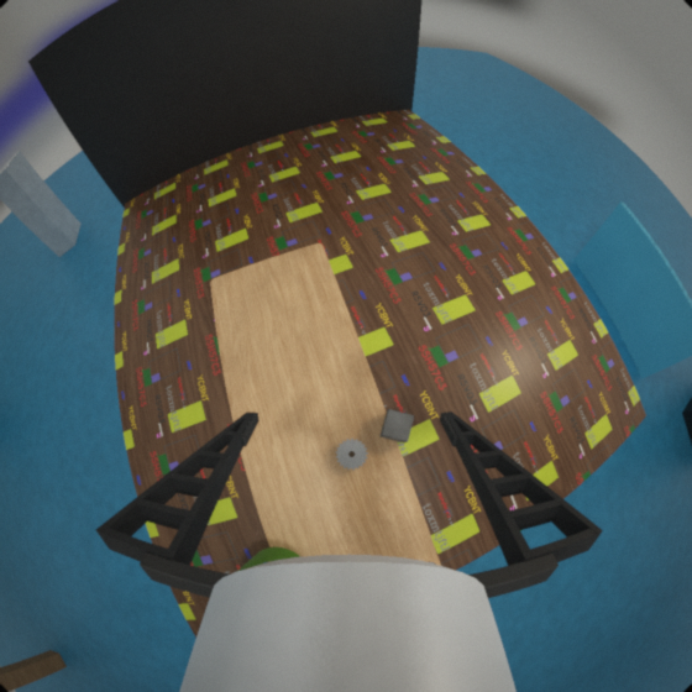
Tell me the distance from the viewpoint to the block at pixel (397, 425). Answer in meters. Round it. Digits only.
0.38

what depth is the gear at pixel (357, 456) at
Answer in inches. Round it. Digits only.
15

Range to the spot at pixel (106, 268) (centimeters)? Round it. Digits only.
139

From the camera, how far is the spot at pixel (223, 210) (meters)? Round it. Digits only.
0.59

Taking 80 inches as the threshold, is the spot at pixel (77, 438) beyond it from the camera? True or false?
False

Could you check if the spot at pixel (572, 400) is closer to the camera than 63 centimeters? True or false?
True

